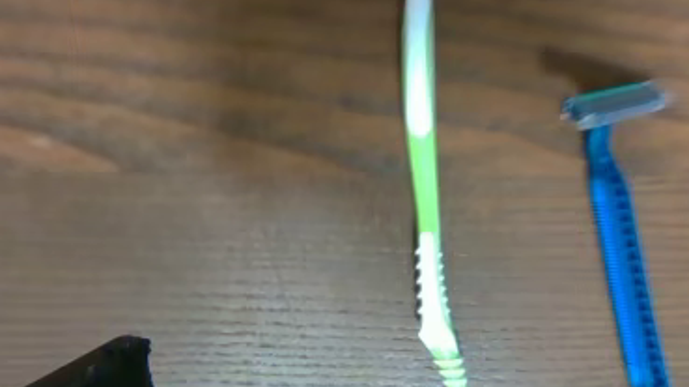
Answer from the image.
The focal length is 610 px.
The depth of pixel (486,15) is 0.20 metres.
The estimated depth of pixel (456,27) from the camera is 0.20 metres.
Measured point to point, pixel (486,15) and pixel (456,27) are 0.01 metres apart.
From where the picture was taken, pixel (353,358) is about 0.21 metres away.
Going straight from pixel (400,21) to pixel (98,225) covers 0.12 metres.
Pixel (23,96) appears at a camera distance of 0.20 metres.
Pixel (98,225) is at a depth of 0.21 metres.
